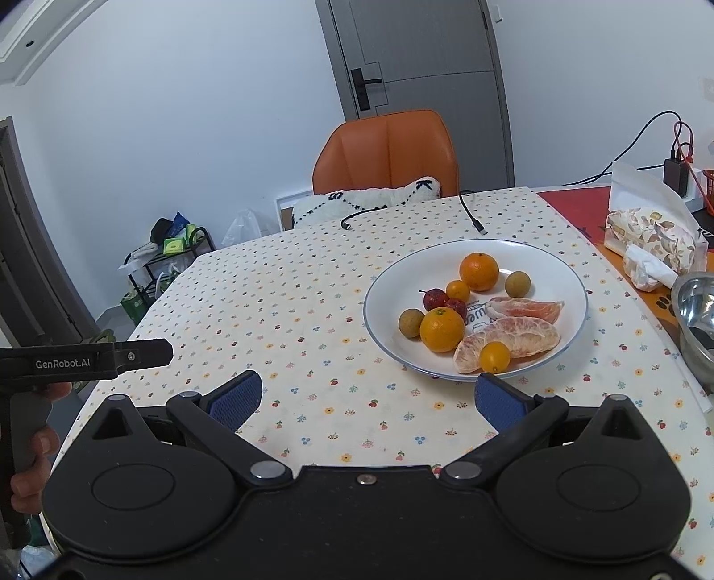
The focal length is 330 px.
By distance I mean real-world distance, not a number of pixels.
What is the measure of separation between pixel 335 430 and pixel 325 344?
0.108 meters

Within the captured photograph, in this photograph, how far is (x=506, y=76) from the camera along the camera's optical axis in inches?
53.28

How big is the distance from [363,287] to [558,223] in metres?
0.307

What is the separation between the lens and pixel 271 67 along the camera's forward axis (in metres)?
1.404

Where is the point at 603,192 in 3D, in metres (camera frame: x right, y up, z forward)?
(0.464, 0.199, 0.511)

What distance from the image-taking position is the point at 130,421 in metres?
0.063

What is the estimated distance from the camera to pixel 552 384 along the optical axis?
0.227 metres

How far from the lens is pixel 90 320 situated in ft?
6.731

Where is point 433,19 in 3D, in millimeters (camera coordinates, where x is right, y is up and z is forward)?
(342, 1415, 1253)

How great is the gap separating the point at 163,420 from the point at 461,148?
73.82 inches

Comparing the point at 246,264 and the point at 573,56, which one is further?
the point at 573,56

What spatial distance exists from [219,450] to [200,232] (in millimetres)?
2075

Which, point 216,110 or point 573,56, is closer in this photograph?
point 573,56

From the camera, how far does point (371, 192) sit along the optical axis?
0.946 meters

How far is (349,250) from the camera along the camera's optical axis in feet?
1.670

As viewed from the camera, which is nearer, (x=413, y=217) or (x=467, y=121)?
(x=413, y=217)

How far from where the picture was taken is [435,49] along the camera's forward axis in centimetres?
135.1
